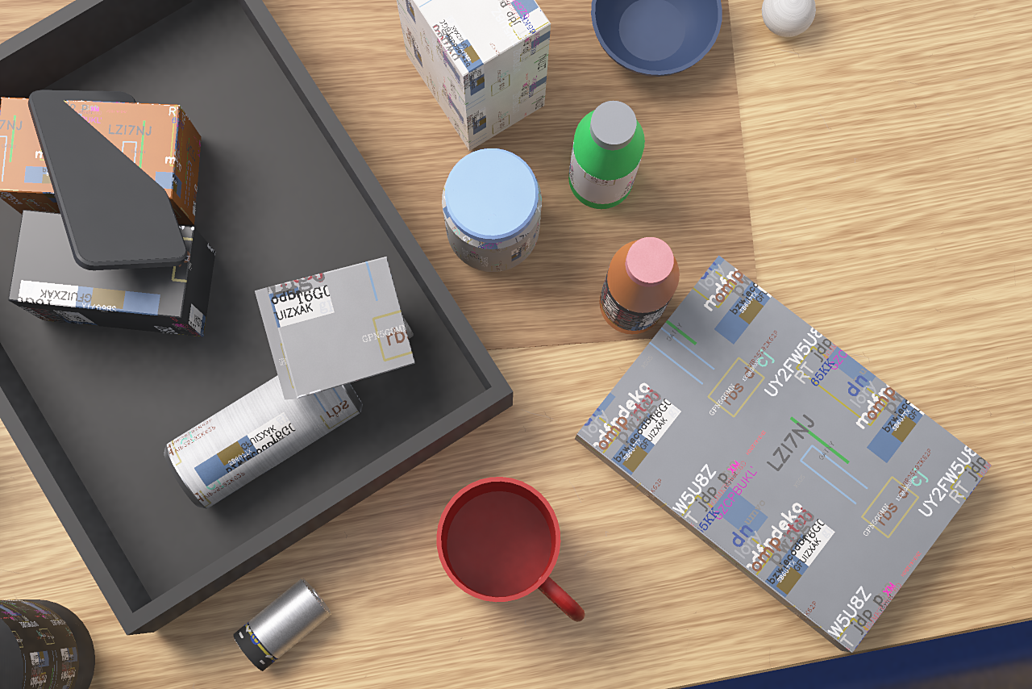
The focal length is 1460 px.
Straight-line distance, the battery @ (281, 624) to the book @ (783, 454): 36.6cm.
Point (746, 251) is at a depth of 107.7cm.
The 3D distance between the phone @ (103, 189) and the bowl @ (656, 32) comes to 42.3cm.
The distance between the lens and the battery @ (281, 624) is 100.0cm.
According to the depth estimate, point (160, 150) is 100.7cm from the camera.
